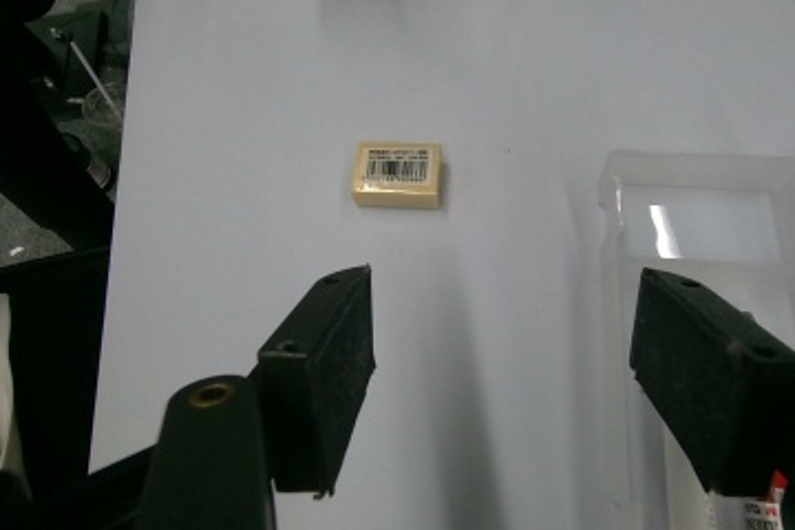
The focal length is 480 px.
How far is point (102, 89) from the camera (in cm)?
103.8
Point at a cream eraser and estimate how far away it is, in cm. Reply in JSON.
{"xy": [396, 168], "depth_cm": 18.0}
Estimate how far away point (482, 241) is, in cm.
18.3
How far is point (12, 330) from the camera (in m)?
0.333
